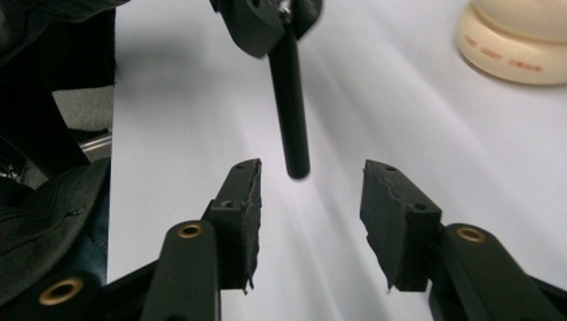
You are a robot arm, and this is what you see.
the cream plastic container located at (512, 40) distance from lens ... 0.185 m.
